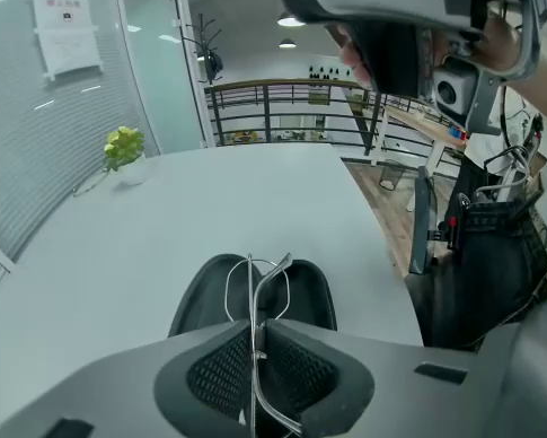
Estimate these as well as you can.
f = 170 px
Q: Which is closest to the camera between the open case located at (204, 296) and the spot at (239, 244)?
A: the open case located at (204, 296)
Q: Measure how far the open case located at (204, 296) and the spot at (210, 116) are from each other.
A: 2369 millimetres
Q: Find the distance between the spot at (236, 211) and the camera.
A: 285 millimetres
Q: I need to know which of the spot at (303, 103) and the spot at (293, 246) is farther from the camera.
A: the spot at (303, 103)
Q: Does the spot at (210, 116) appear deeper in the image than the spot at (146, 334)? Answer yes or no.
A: yes
